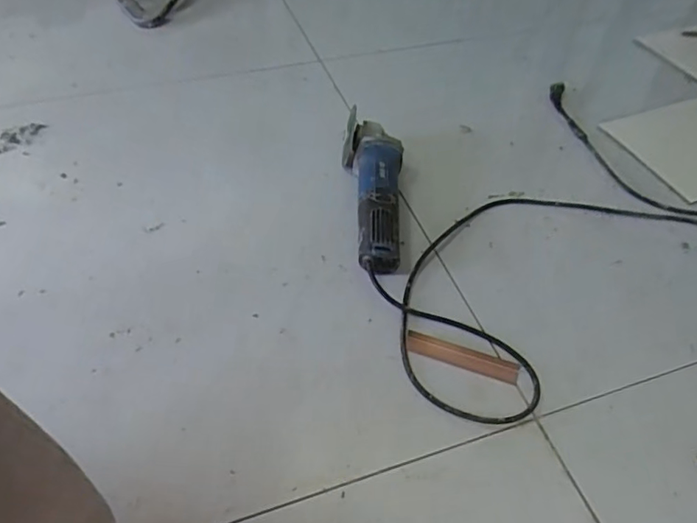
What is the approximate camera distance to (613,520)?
0.53 meters

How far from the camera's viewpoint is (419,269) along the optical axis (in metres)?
0.72

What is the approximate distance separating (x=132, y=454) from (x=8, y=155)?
1.673 ft

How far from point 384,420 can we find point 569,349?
0.747ft

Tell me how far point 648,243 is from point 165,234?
2.117ft

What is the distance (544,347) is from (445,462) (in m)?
0.18

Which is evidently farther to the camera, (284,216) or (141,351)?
(284,216)

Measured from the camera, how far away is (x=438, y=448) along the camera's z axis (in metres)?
0.57

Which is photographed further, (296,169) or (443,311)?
(296,169)

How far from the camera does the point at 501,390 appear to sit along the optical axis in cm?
60.0

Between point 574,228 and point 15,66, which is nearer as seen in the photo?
point 574,228

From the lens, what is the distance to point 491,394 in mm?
598

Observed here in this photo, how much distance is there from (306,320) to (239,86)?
461mm

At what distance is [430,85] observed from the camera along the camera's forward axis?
108.7 centimetres

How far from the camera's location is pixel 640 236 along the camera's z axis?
738mm

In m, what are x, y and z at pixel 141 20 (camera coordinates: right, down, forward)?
(-0.361, -0.420, 0.966)

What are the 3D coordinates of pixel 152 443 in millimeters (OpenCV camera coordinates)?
(-202, 187, 570)

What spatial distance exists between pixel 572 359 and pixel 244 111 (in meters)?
0.64

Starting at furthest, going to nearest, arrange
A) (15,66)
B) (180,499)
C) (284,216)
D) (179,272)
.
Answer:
(15,66)
(284,216)
(179,272)
(180,499)

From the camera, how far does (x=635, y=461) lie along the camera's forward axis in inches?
22.00

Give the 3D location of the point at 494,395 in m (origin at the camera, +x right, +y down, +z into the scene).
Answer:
(0.157, 0.144, 0.597)

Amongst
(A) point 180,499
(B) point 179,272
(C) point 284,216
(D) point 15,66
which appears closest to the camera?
(A) point 180,499

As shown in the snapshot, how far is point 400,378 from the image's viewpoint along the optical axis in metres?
0.62
